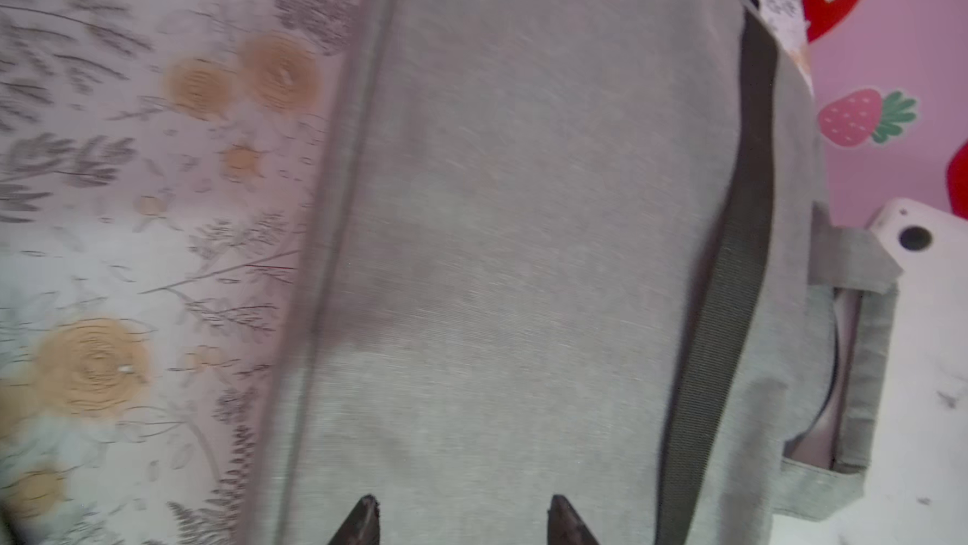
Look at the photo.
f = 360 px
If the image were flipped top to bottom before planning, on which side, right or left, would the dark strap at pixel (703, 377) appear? Right.
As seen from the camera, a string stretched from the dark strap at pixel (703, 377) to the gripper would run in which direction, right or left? Left.
